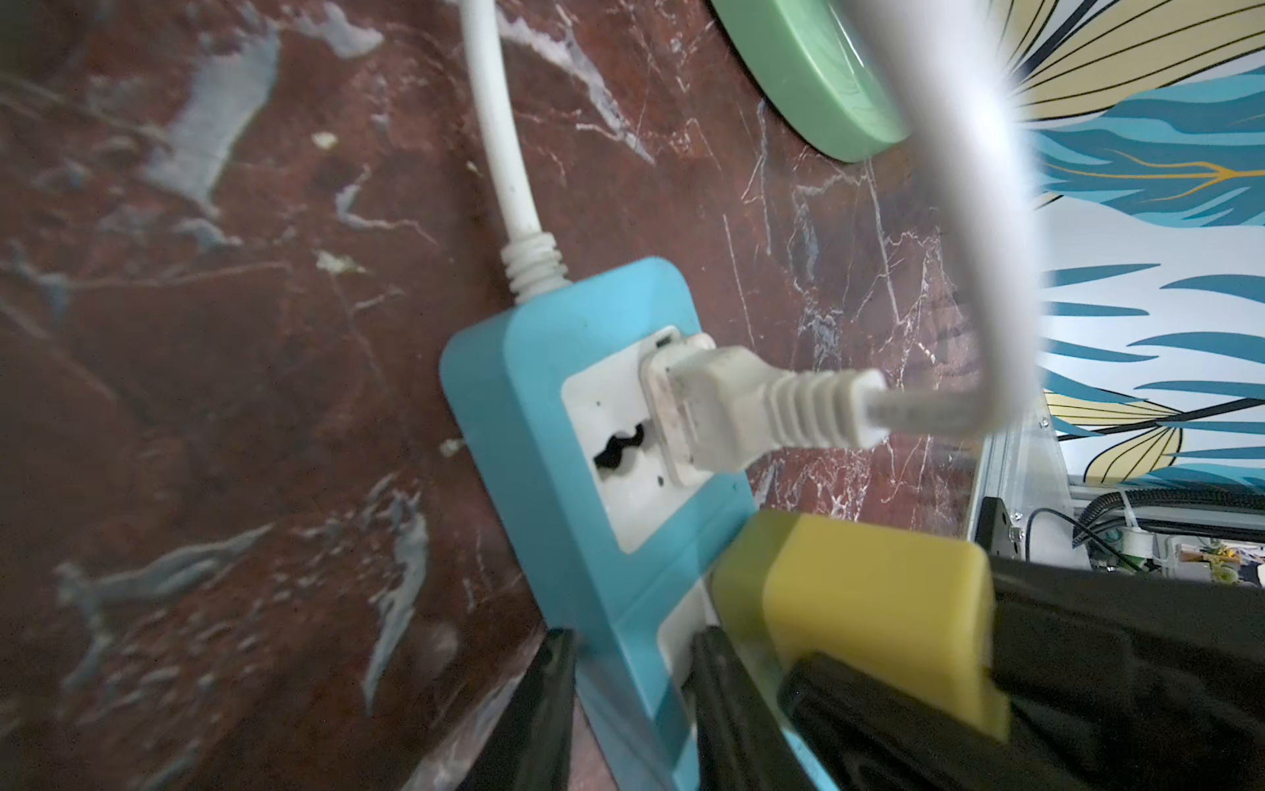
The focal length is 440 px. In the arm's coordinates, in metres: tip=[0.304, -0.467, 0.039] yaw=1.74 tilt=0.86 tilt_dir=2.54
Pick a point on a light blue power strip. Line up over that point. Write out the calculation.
Light blue power strip: at (608, 594)
Where the gripper would land: (630, 645)
Gap right in the picture ~ -0.013 m
Gap up in the picture ~ 0.014 m
Picture right, in the arm's axes = (cos(yaw), sin(yaw)) = (cos(1.74), sin(1.74)) = (-0.168, 0.986)
Picture up, in the arm's axes = (-sin(yaw), cos(yaw)) = (-0.986, -0.168)
Move = gap right * picture right + gap up * picture up = -0.013 * (-0.168, 0.986) + 0.014 * (-0.986, -0.168) = (-0.012, -0.015) m
New position = tip + move = (0.304, -0.467) + (-0.012, -0.015) = (0.292, -0.482) m
Distance to move = sqrt((-0.012)**2 + (-0.015)**2) = 0.019 m
Lined up to begin with (within 0.02 m)? 0.019 < 0.02, so yes
